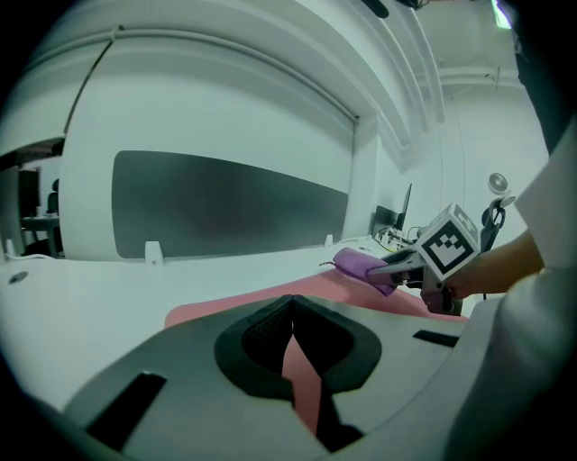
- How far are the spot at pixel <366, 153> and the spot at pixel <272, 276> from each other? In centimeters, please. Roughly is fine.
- Around 113 centimeters
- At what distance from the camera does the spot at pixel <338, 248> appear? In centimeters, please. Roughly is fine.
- Around 57 centimeters
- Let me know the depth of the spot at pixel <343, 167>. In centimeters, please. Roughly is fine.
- Around 95 centimeters
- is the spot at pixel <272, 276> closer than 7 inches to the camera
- No
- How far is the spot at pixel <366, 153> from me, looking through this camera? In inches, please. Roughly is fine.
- Around 36 inches
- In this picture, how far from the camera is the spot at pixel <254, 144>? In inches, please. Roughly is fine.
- Around 22 inches
